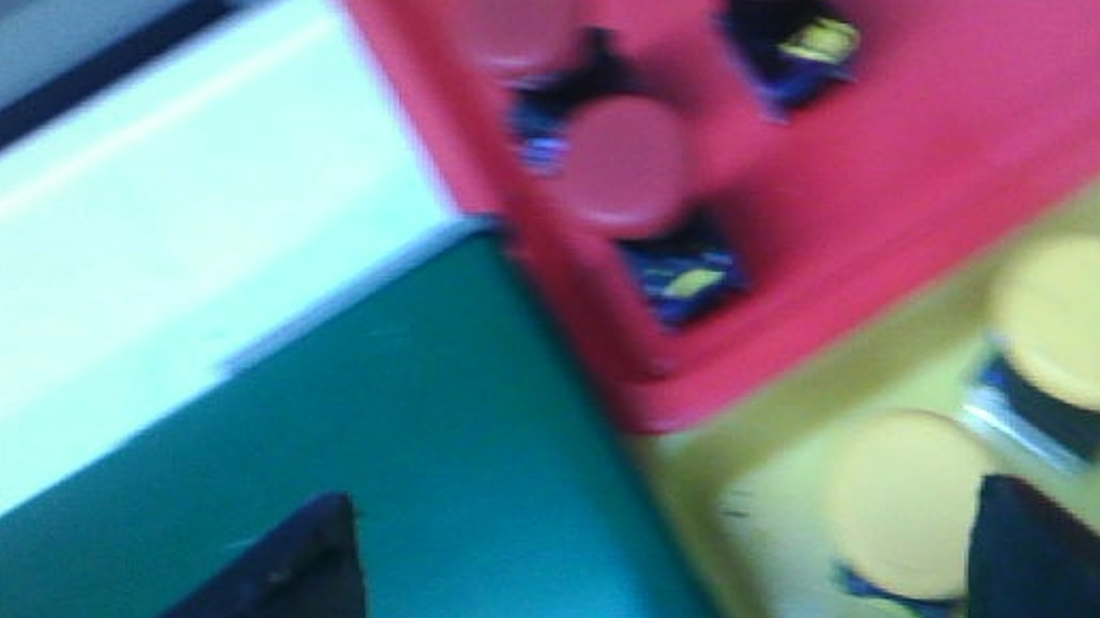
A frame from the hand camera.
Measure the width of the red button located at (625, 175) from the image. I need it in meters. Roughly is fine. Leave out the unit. 0.03
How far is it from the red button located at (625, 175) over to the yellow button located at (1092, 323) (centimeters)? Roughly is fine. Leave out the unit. 11
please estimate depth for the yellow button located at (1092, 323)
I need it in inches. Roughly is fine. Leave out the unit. 9
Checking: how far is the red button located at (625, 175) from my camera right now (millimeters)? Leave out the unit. 256
